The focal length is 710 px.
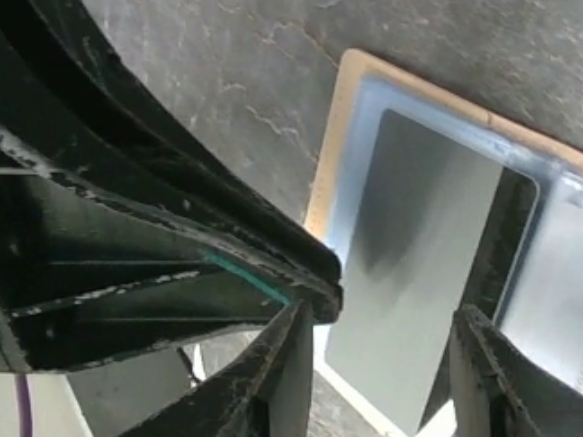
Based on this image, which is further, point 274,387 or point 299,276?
point 299,276

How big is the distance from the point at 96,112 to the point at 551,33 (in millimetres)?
108

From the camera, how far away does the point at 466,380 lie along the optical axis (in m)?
0.113

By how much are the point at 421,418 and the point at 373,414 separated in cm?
2.2

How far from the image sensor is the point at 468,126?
0.586 ft

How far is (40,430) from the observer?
476 millimetres

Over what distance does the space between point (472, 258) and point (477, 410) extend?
0.272ft

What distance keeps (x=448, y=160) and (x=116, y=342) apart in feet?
0.324

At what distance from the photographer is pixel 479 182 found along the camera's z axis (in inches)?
6.87

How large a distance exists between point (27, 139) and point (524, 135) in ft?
0.357

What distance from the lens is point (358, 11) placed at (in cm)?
21.1

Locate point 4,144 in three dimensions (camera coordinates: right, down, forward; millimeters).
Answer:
(-54, -14, 142)

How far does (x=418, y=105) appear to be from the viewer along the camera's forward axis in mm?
194

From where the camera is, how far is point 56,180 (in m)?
0.149

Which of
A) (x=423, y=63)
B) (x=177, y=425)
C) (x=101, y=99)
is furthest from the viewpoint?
(x=423, y=63)

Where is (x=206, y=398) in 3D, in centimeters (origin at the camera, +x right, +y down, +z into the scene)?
(-1.1, 2.4, 9.7)

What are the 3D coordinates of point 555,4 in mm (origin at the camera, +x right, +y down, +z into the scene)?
(62, -50, 159)

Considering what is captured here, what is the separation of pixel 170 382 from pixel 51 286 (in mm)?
167

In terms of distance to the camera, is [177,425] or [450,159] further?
[450,159]

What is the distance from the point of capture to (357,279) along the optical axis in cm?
21.8

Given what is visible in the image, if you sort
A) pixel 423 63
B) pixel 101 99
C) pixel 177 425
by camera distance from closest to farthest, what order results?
pixel 177 425, pixel 101 99, pixel 423 63

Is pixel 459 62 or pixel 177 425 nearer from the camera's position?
pixel 177 425

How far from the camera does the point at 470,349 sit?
11.3cm
